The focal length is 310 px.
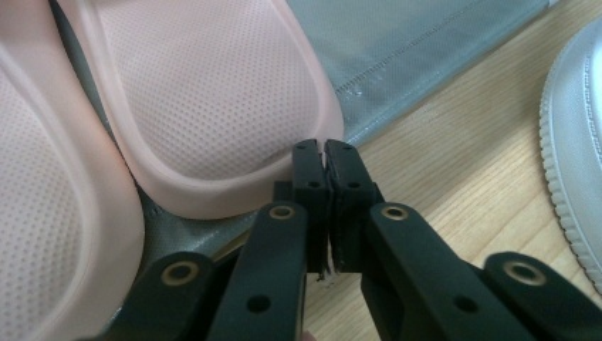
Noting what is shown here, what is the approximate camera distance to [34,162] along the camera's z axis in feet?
0.332

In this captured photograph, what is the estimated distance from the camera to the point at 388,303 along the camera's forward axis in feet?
0.219

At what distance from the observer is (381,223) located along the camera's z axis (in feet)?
0.222

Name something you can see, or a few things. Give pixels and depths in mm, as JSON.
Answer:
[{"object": "pink slipper", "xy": [213, 107], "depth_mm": 110}]

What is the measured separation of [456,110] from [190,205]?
0.439 ft

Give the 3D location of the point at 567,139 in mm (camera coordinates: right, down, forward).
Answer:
(114, -13, 131)

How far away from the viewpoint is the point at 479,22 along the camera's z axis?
17.5cm

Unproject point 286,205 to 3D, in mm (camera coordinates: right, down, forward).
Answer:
(-4, 8, 75)

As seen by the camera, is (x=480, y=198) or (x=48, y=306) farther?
(x=480, y=198)

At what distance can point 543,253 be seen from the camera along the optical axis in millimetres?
129

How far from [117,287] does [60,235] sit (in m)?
0.023

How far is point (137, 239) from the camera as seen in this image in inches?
4.07

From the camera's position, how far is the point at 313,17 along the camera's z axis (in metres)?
0.174

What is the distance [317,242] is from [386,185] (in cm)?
7.0

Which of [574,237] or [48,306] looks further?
[574,237]

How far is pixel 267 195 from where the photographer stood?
0.104 m

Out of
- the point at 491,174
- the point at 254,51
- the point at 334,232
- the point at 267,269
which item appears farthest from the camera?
the point at 491,174

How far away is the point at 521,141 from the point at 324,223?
0.422 ft
